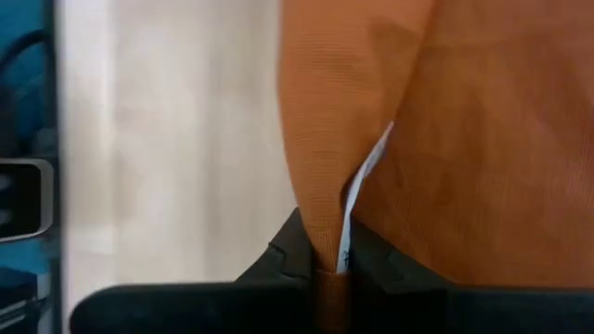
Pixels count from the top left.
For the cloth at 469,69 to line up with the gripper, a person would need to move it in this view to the left.
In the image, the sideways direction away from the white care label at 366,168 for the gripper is left.
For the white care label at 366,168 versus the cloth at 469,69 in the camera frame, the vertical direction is down.
